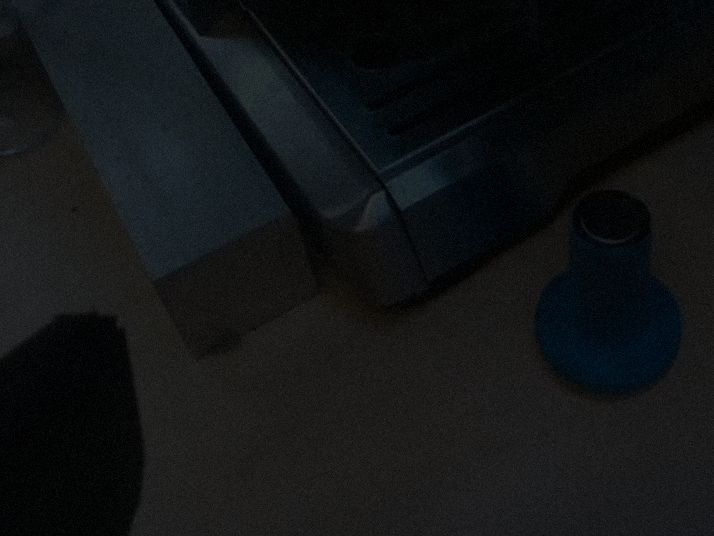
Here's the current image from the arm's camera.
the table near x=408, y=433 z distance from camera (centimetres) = 35.6
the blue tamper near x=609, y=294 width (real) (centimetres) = 4.6
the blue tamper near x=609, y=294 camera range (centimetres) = 33.0
